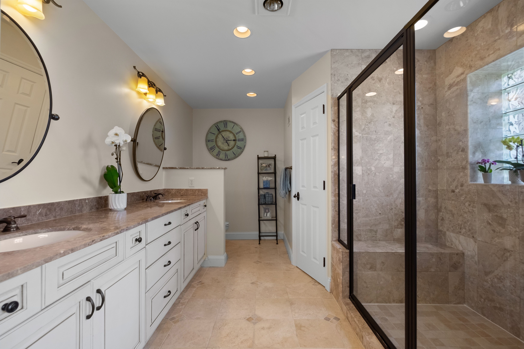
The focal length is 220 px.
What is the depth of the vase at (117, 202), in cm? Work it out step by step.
Edges: (108, 201), (126, 201)
Actual span ≈ 14.5 cm
Span in the image = 126 - 108 = 18 px
Depth = focal length · actual span / span in the image = 220 · 14.5 / 18 = 177.2 cm
